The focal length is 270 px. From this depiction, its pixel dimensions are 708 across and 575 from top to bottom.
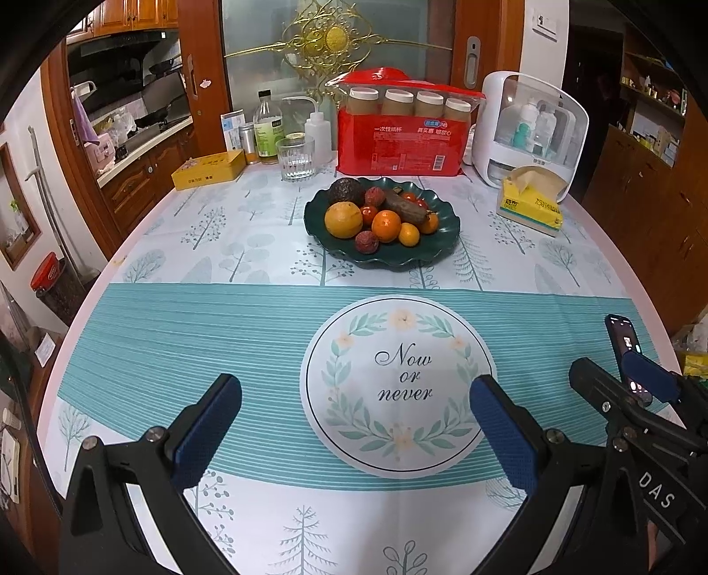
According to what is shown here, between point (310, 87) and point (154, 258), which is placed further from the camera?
point (310, 87)

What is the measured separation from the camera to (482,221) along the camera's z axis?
43.6 centimetres

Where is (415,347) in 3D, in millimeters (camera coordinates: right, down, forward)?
(66, 50, 278)

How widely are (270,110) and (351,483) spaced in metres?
0.709

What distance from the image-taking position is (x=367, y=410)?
23.6 cm

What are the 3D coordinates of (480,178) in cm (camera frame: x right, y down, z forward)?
(31.4, -30.1, 56.9)

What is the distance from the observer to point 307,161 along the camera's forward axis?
51.0cm

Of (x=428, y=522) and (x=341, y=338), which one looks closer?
(x=428, y=522)

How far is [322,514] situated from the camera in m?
0.172

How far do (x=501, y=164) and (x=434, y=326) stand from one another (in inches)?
17.54

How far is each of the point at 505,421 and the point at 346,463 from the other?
17.1 cm

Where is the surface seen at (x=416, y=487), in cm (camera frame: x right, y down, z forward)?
(5.4, 16.0, 18.7)

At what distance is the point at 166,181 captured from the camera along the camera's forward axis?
129.3 cm

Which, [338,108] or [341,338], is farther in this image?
[338,108]

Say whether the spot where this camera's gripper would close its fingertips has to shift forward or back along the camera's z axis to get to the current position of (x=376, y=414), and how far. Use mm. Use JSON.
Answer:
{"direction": "forward", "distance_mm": 102}

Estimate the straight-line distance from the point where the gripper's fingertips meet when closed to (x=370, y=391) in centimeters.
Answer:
12.9

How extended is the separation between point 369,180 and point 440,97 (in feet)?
0.792

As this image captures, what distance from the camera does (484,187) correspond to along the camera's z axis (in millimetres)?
532

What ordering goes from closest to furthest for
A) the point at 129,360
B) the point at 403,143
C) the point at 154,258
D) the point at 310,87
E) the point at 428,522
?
the point at 428,522 → the point at 129,360 → the point at 154,258 → the point at 403,143 → the point at 310,87

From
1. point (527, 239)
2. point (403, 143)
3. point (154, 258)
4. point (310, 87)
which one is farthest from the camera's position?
point (310, 87)

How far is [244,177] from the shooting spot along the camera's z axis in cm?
56.1

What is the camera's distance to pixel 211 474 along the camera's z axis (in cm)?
18.6

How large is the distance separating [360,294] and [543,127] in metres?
0.624

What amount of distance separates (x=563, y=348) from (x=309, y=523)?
0.345m

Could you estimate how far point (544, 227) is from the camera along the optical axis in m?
0.416

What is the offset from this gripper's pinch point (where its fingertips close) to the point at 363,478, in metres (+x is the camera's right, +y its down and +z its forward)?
(0.010, 0.116, 0.064)

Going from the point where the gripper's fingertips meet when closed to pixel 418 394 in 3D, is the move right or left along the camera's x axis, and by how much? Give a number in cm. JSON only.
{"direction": "right", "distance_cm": 6.3}
